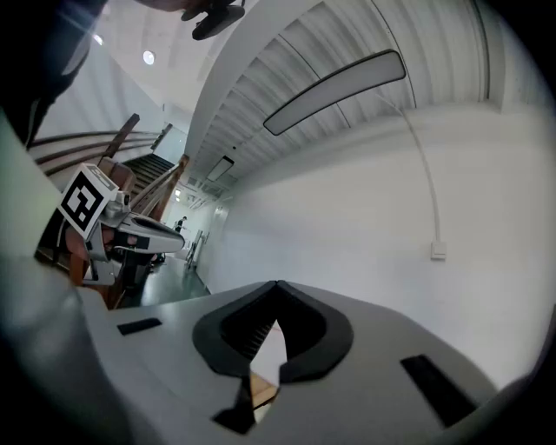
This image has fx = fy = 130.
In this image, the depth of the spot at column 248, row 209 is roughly 211.7 cm.
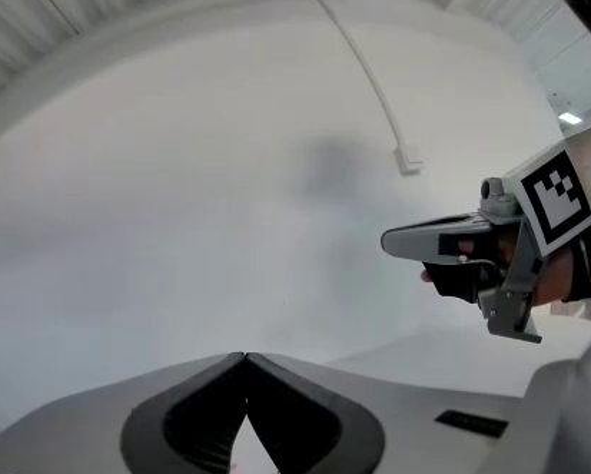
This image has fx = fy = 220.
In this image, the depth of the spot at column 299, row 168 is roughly 67.1 cm.
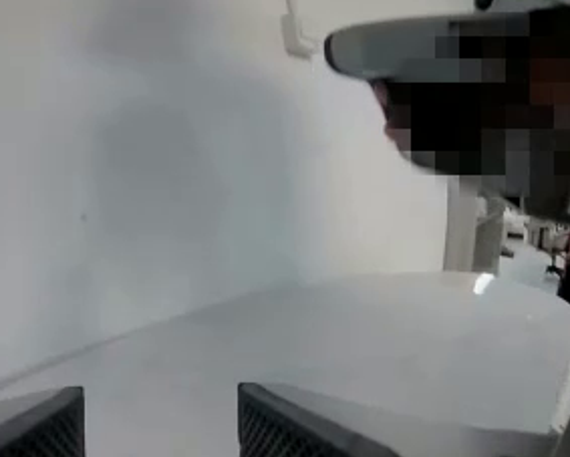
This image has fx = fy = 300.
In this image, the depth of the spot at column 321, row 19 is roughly 75.6 cm.
